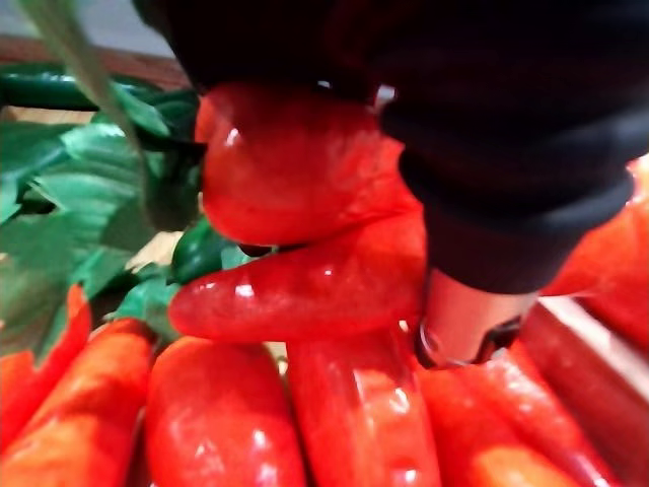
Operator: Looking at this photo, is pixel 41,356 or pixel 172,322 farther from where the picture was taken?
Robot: pixel 41,356
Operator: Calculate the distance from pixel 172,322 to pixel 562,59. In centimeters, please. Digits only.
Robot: 9
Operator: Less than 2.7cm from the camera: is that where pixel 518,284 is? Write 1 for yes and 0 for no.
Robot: 0
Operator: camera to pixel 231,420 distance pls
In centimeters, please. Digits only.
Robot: 9
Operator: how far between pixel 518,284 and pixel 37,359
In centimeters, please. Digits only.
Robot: 16
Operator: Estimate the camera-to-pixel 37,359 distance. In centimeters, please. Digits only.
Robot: 11
